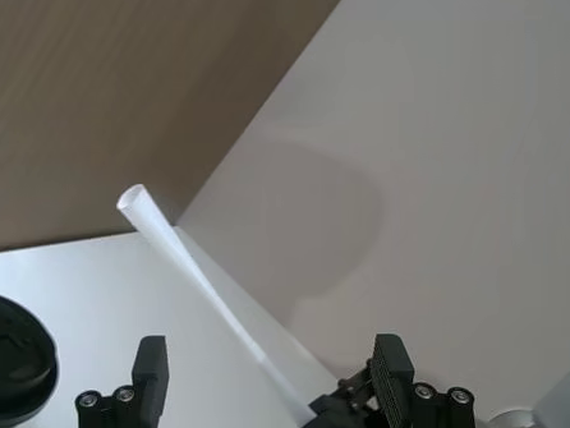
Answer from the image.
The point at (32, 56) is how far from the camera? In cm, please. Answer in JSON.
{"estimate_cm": 35.0}

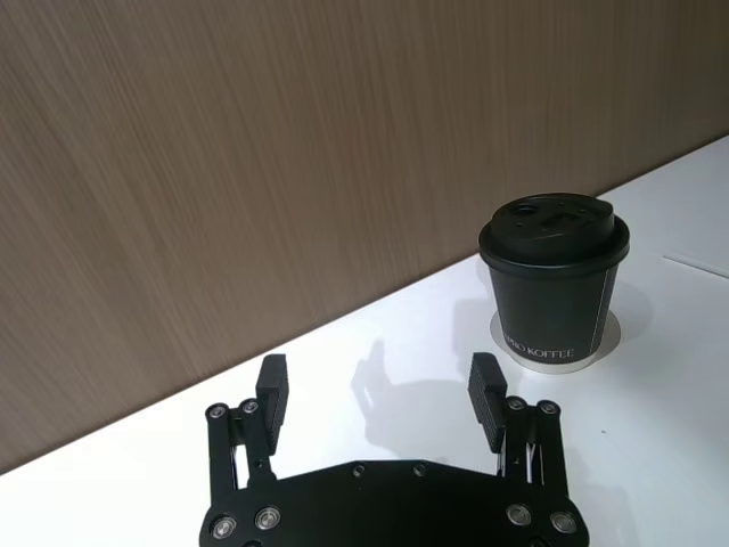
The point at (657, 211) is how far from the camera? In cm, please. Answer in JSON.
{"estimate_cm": 46.2}

